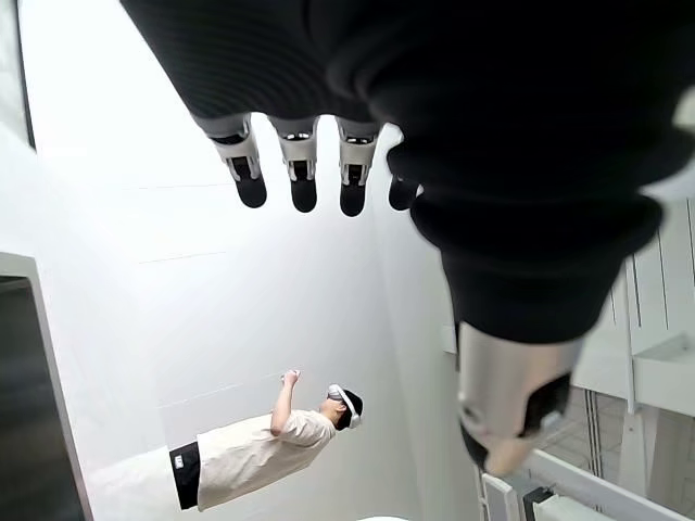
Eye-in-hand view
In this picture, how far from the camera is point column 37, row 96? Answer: The depth is 140.4 centimeters.
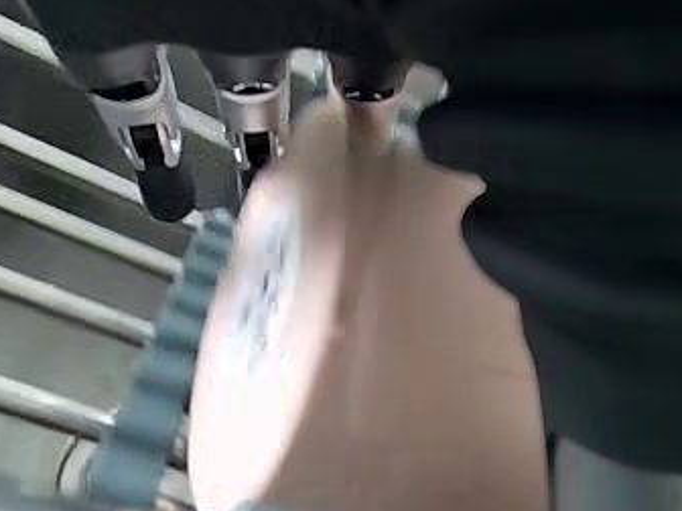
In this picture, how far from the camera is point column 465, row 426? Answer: The depth is 9.1 centimeters.
